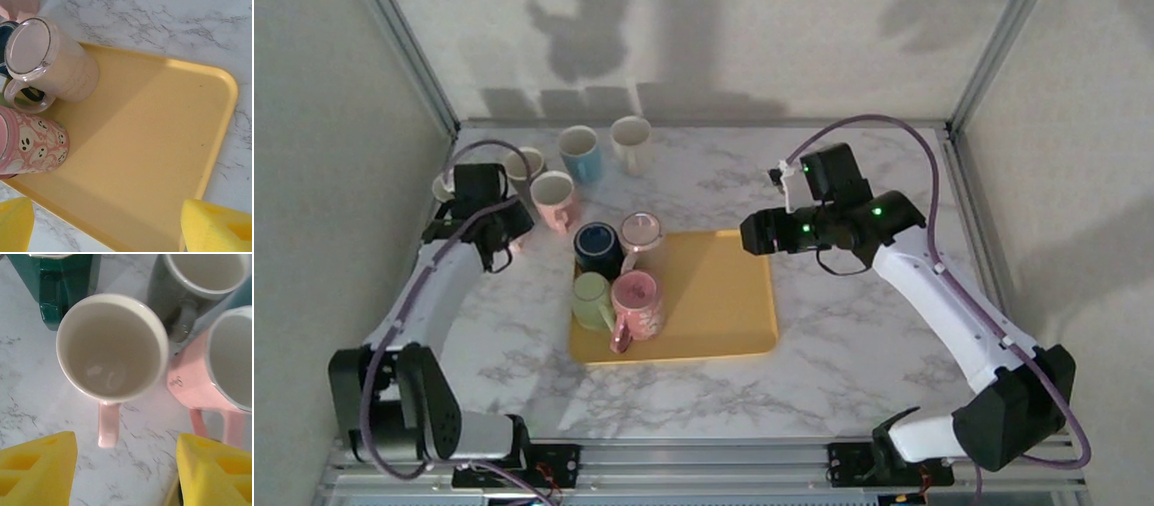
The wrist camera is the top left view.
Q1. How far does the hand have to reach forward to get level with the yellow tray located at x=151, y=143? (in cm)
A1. That'd be 19.9 centimeters.

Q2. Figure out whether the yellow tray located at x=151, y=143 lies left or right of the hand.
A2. Right, as far as I can tell.

